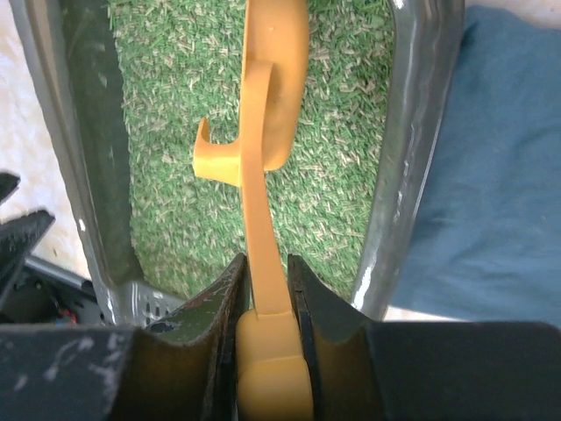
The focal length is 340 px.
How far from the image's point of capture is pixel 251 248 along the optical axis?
0.351 ft

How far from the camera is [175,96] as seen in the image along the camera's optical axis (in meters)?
0.28

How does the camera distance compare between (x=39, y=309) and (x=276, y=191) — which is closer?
(x=276, y=191)

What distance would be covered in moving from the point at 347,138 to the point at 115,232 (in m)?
0.23

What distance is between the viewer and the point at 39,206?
40.2cm

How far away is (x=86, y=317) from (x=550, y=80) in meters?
0.53

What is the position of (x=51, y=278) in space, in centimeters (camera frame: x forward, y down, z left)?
(44.1, 8.5, 29.7)

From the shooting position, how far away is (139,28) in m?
0.26

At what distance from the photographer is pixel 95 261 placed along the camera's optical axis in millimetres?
294

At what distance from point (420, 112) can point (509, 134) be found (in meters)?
0.09

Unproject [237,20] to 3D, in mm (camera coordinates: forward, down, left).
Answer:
(238, -135, 30)

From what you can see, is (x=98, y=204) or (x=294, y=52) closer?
(x=294, y=52)

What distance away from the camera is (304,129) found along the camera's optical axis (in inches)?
9.66

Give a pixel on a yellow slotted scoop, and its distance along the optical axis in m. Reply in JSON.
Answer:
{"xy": [263, 132], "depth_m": 0.144}

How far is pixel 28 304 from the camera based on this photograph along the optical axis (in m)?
0.42

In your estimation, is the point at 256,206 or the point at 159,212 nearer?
the point at 256,206

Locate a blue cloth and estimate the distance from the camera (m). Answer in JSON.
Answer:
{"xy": [500, 176], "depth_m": 0.233}

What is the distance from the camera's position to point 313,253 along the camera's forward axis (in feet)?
0.99

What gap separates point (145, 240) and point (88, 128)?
0.401 feet
